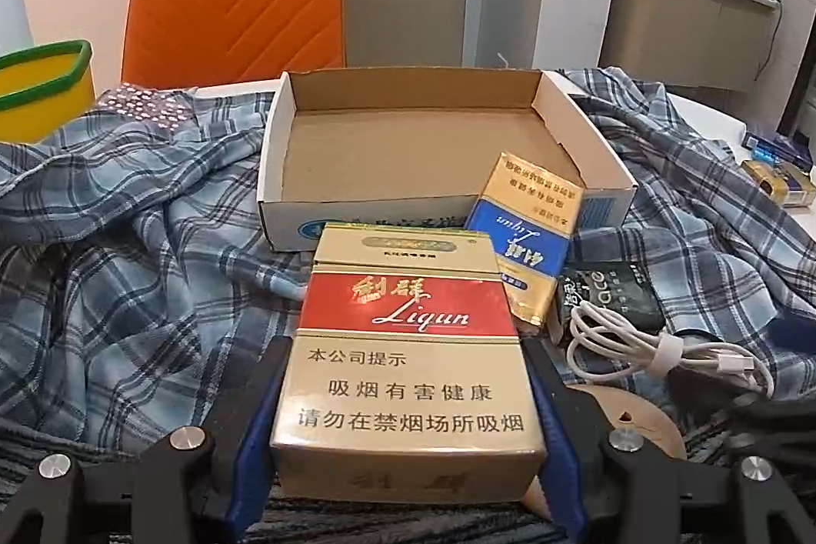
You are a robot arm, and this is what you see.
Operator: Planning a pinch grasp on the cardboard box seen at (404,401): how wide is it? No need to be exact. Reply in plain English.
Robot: It measures about 5 centimeters.
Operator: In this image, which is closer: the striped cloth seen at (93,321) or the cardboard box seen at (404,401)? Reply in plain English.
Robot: The cardboard box is closest.
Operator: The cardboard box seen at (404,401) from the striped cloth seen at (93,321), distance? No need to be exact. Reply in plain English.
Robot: Just about 22 centimeters.
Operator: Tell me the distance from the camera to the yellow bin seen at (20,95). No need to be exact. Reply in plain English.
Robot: Close to 29 centimeters.
